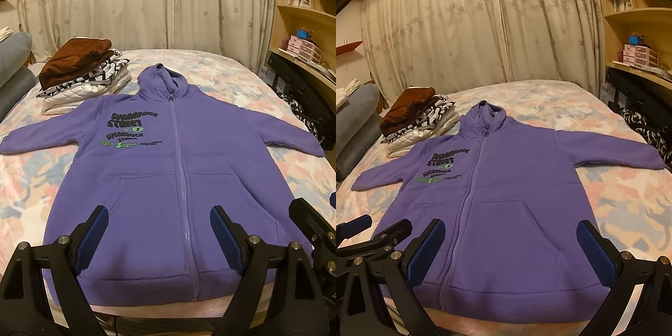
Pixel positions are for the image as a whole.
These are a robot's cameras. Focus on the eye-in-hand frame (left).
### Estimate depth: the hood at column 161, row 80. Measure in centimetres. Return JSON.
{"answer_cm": 53.7}

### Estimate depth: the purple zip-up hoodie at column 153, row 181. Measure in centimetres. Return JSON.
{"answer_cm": 28.8}

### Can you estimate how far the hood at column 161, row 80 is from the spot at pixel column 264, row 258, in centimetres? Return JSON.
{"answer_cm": 60.9}

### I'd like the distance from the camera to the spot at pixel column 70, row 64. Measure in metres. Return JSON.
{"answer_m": 0.380}

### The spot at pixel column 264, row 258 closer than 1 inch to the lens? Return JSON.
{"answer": false}

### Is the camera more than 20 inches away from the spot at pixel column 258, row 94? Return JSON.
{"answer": true}

